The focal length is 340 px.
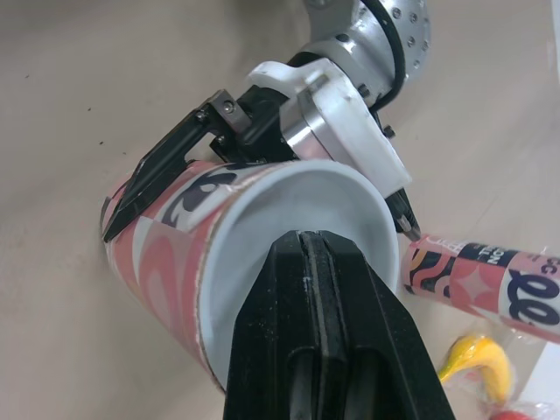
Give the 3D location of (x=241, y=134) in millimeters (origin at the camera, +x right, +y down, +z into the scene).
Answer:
(-18, -33, 151)

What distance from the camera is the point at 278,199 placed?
0.328ft

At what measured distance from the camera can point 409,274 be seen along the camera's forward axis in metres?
0.334

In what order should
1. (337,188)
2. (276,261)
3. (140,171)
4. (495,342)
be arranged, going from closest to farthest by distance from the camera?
(276,261), (337,188), (140,171), (495,342)

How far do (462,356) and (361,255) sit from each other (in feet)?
1.286

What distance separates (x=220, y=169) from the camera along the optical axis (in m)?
0.125

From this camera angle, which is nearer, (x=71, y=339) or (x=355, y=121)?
(x=355, y=121)

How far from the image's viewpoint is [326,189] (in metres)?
0.101

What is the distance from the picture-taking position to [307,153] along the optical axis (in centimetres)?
11.6

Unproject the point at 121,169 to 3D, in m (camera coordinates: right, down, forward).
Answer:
(-0.086, -0.022, 0.183)

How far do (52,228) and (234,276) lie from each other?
0.412ft

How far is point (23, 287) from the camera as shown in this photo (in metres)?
0.165

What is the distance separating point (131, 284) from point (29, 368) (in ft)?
0.283

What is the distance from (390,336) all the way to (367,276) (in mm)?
14

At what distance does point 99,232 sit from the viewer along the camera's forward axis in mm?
181

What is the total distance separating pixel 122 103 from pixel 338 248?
15.3cm

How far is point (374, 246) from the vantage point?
0.106m

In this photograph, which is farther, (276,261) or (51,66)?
(51,66)

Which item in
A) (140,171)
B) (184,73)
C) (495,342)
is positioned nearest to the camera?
(140,171)

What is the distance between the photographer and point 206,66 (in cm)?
20.4

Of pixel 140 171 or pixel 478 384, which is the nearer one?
pixel 140 171

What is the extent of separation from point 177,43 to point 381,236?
16.2cm

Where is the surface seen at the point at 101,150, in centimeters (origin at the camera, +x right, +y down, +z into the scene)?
(-9.3, -3.0, 17.7)
